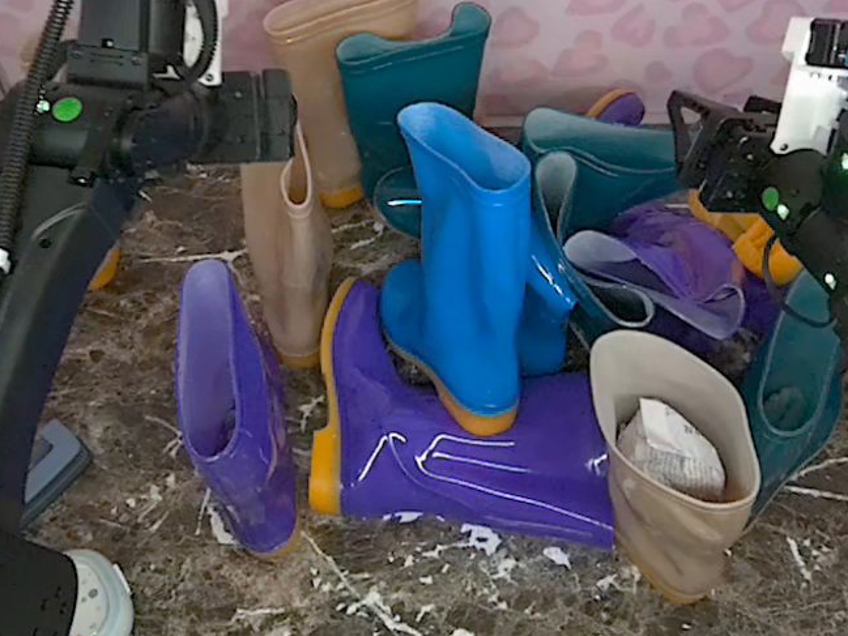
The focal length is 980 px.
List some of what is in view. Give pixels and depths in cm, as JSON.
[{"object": "beige boot with paper stuffing", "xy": [678, 417], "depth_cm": 74.7}, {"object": "blue boot upright", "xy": [478, 310], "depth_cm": 81.0}, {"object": "purple boot lying centre", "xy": [384, 448], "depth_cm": 87.7}, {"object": "teal boot standing at back", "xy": [383, 76], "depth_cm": 94.2}]
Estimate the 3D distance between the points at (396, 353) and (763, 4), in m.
0.599
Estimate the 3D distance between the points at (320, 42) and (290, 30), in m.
0.031
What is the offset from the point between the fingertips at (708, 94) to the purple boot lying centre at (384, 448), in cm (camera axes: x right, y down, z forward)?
-25.3, 30.3, 12.9
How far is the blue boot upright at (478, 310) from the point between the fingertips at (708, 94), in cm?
25.1
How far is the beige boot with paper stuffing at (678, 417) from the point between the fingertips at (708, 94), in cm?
24.8
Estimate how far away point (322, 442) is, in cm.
89.1
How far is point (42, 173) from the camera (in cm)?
51.0
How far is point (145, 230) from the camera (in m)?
1.142
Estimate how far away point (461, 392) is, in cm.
86.3
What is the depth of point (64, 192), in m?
0.506
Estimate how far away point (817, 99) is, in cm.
64.9
